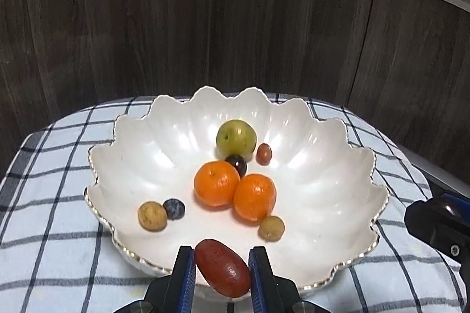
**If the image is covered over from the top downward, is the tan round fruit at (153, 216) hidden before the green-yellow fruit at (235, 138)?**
no

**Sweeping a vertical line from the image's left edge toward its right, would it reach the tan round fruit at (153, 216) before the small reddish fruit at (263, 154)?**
yes

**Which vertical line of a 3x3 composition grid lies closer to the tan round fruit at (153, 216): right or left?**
left

